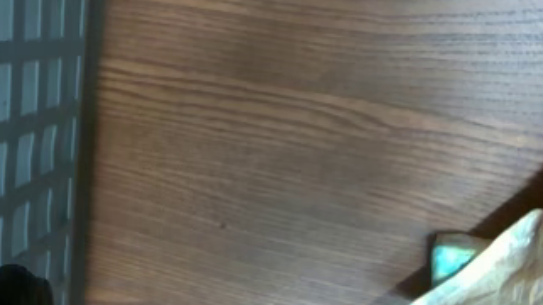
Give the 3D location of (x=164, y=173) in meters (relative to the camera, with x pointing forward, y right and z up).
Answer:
(0.369, -0.069, -0.013)

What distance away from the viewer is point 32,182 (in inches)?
11.40

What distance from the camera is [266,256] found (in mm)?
364

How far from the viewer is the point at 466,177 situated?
323mm

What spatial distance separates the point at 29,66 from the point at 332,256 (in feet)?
0.679

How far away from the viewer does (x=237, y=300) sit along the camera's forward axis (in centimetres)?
37.6

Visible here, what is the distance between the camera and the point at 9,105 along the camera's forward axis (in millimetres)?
257

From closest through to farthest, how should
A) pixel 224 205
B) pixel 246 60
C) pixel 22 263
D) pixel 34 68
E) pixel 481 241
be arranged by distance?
pixel 34 68, pixel 22 263, pixel 481 241, pixel 246 60, pixel 224 205

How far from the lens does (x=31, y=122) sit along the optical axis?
0.909 ft

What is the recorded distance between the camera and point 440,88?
0.316 m

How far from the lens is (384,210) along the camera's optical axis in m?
0.339

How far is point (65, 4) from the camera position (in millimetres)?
291

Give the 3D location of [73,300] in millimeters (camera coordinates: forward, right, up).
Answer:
(380, -130, -97)

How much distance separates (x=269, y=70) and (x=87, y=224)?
0.548 feet

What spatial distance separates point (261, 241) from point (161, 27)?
15.1cm

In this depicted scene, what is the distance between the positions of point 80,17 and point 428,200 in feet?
0.753

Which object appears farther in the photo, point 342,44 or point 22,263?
point 342,44

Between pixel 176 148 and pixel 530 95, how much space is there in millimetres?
219

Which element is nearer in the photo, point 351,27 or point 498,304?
point 498,304

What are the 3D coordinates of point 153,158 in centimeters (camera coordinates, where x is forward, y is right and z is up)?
(36.8, -7.7, -0.3)

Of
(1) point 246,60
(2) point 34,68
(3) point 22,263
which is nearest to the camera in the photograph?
(2) point 34,68

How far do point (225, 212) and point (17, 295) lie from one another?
0.887 ft

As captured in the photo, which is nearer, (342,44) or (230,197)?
(342,44)
